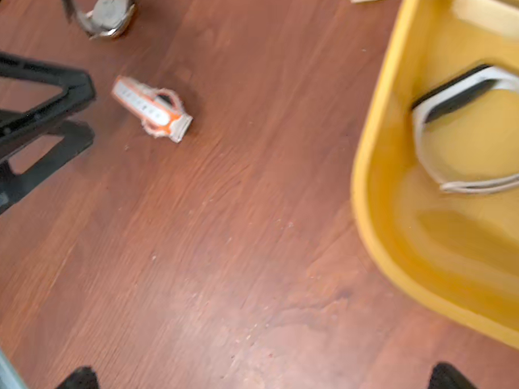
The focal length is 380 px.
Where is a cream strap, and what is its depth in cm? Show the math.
Position in the image: (486, 76)
Opposite edges: (459, 76), (514, 186)
Size in pixels = sqrt((514 - 459)^2 + (186 - 76)^2) = 123 px
Actual size: about 6.1 cm
Depth = focal length * actual size / size in pixels = 380 * 6.1 / 123 = 18.8 cm
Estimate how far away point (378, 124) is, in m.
0.174
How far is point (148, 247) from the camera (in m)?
0.284
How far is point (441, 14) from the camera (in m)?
0.223
